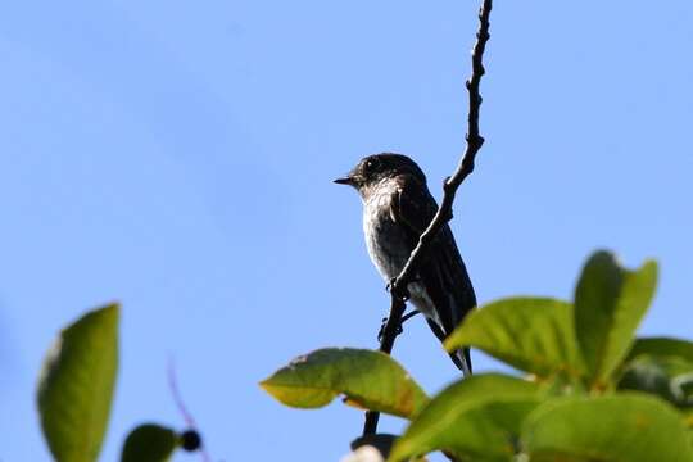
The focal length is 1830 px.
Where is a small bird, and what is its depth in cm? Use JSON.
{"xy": [402, 235], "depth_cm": 89.4}
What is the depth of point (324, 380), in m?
0.408
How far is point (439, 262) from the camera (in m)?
0.872
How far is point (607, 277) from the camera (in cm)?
38.2
